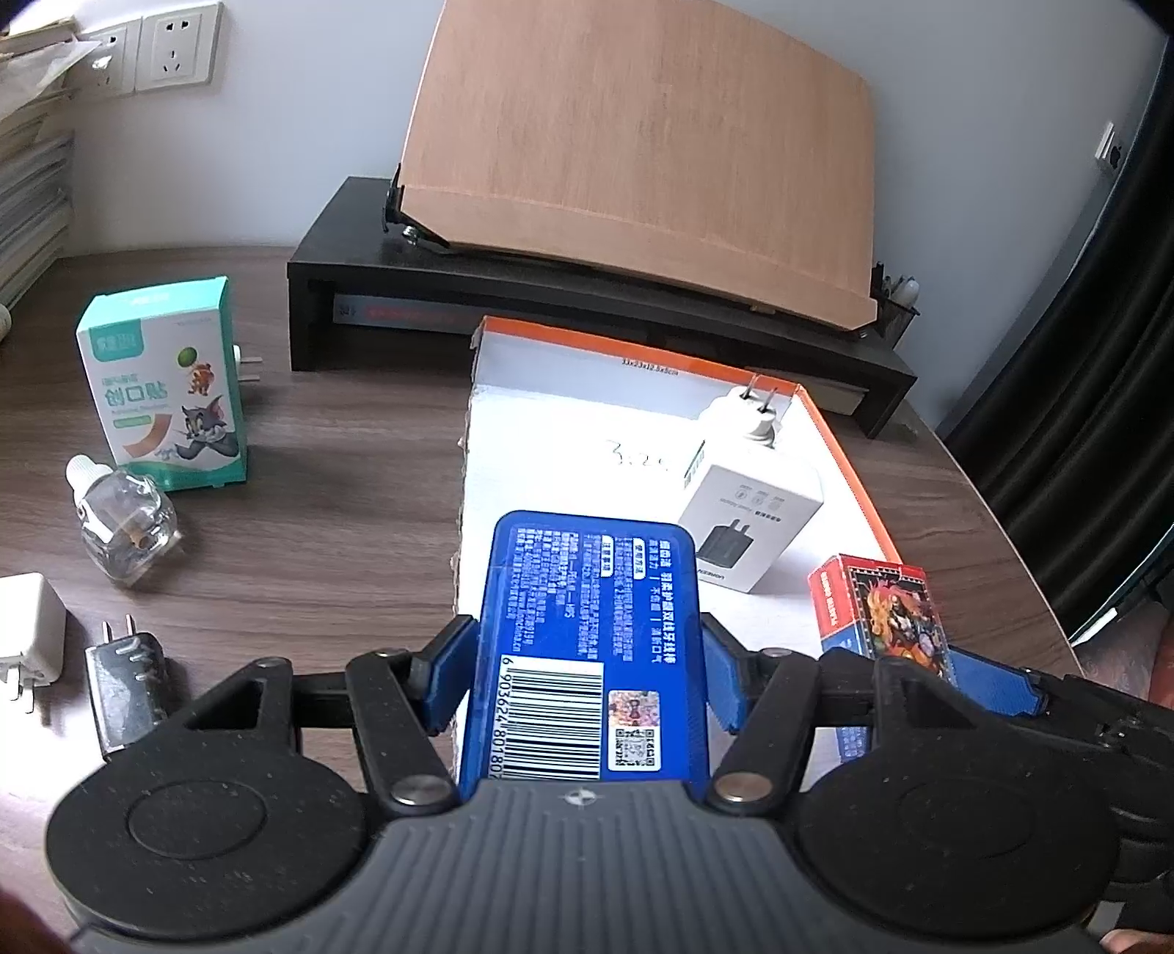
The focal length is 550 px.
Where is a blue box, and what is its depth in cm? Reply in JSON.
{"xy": [588, 684], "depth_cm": 12.2}
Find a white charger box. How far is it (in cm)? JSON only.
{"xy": [748, 501], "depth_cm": 23.6}
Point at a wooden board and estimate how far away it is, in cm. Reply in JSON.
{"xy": [679, 140], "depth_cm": 33.2}
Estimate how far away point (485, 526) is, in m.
0.27
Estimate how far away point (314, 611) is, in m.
0.21
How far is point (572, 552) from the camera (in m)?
0.15
